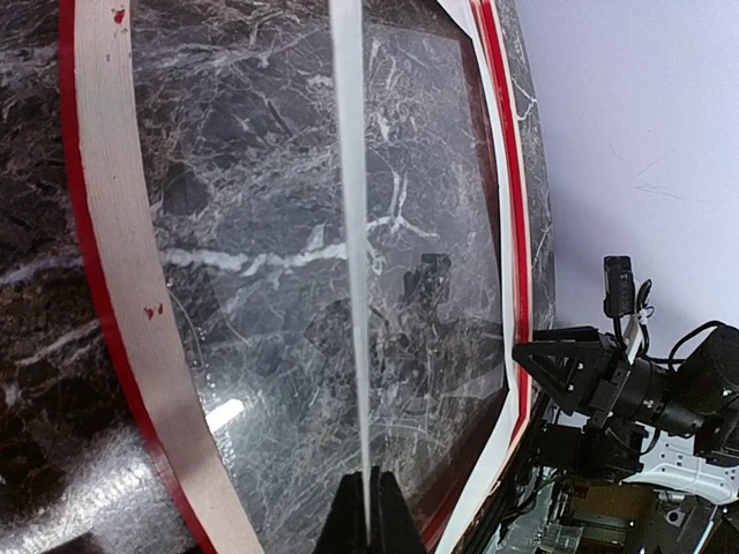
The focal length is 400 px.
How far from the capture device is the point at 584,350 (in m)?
0.288

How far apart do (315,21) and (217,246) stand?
0.360 ft

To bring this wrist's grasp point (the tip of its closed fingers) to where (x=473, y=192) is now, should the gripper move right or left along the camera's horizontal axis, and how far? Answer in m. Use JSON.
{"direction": "right", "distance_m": 0.083}

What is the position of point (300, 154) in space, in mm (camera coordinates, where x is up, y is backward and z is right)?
(48, -149, -23)

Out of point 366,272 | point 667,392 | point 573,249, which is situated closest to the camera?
point 366,272

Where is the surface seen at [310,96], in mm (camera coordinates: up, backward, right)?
(75, -150, -20)

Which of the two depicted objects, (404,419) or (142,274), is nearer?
(142,274)

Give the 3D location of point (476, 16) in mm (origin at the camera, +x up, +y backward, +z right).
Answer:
(227, -283, 102)

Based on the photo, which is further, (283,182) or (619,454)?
(619,454)

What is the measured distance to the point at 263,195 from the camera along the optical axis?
13.6 cm

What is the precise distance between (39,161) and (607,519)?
20.081ft

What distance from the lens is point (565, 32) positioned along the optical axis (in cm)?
45.7

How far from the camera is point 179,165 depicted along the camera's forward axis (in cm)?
11.0

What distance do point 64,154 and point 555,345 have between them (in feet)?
1.129

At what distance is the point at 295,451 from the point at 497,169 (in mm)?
278

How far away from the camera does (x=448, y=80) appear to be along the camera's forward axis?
0.250m

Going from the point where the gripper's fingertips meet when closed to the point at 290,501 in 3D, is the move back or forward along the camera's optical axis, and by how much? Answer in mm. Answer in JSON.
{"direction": "forward", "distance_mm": 56}

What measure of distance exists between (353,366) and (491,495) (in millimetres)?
306

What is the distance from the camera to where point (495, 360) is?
13.07 inches

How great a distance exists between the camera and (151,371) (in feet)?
0.282

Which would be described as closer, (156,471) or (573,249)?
(156,471)

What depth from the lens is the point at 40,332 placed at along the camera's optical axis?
7.9cm

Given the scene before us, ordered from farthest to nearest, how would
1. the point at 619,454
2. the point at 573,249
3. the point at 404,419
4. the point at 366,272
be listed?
the point at 573,249
the point at 619,454
the point at 404,419
the point at 366,272

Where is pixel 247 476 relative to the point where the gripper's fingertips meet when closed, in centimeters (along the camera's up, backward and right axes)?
(-2.0, -3.9, -4.4)

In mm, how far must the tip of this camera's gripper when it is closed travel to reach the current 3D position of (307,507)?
85

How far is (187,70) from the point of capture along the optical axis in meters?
0.108

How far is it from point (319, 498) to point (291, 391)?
2.30 inches
